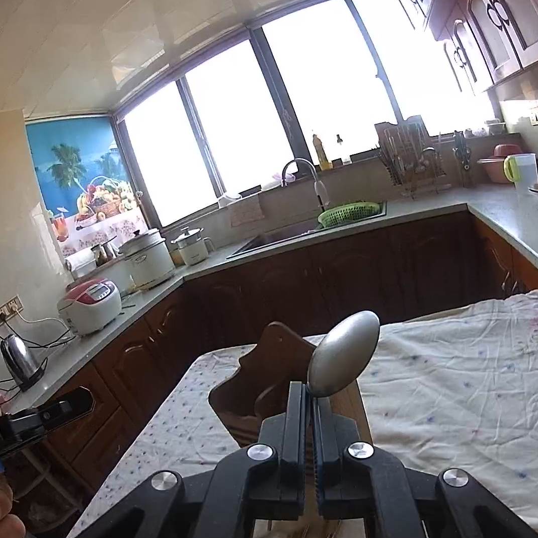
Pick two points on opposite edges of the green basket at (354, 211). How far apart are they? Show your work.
True size ≈ 29.4 cm
Edges: (318, 221), (380, 205)
Size in the image = √((380 - 318)² + (221 - 205)²) = 64 px
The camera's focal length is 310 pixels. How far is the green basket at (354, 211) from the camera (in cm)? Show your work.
Depth = focal length · true size / size in the image = 310 · 29.4 / 64 = 142.4 cm
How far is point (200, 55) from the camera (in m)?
1.54
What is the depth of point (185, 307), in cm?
155.0
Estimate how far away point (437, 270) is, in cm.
122.0
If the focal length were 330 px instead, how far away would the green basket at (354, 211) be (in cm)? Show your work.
Depth = focal length · true size / size in the image = 330 · 29.4 / 64 = 151.6 cm
